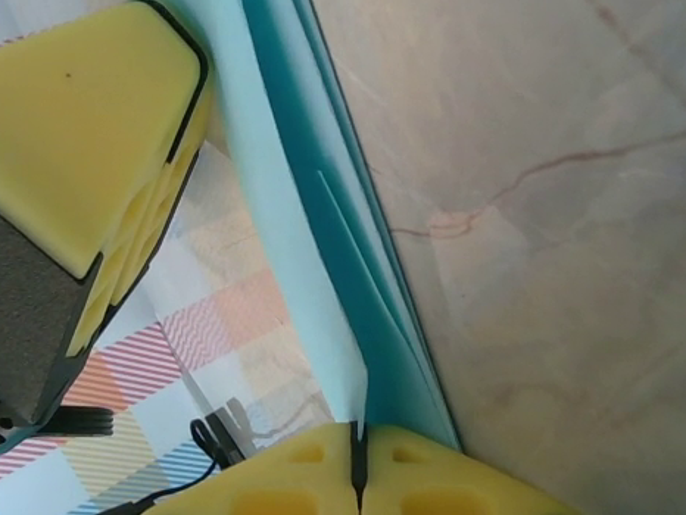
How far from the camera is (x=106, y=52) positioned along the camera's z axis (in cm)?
8.5

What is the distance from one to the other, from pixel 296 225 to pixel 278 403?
0.421ft

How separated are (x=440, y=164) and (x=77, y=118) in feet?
0.183

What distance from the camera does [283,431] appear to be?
22.9 cm

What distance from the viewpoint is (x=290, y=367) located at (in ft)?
0.527

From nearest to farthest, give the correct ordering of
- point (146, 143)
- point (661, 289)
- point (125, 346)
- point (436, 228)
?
1. point (661, 289)
2. point (436, 228)
3. point (146, 143)
4. point (125, 346)

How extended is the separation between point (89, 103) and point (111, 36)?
0.43 inches

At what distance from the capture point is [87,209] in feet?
0.274

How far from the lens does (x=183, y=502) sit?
0.222 ft

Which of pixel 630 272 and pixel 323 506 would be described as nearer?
pixel 630 272

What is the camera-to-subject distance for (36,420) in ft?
0.334

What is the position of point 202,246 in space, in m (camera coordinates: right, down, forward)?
(-0.048, -0.004, 0.199)

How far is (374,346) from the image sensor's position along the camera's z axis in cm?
8.9

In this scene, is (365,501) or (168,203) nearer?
(365,501)

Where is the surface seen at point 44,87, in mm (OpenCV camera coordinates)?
(-42, -24, 81)

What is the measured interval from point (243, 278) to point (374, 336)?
0.271 feet

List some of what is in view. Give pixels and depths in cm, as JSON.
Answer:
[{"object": "paper", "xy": [292, 177], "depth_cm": 8.5}]

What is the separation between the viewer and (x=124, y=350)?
0.696m
